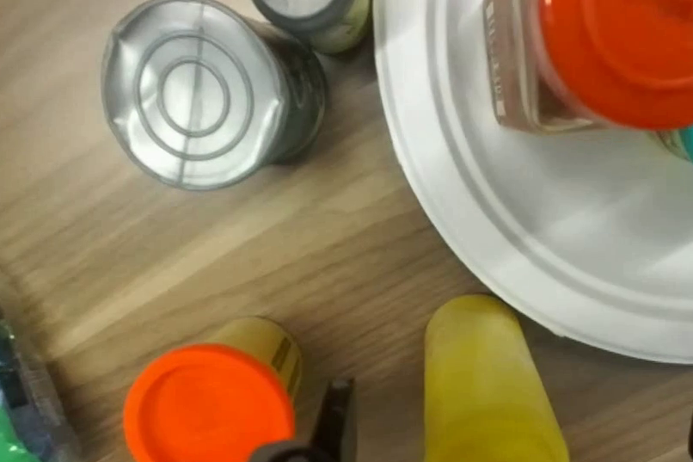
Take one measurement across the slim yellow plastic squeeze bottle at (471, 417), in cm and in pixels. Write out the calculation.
Actual size ≈ 3.3 cm
Endpoints: (425, 417), (554, 417)
Size in the image = 554 − 425 = 129 px
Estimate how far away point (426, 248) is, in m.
0.226
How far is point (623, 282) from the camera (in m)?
0.216
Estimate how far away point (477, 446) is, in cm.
14.7
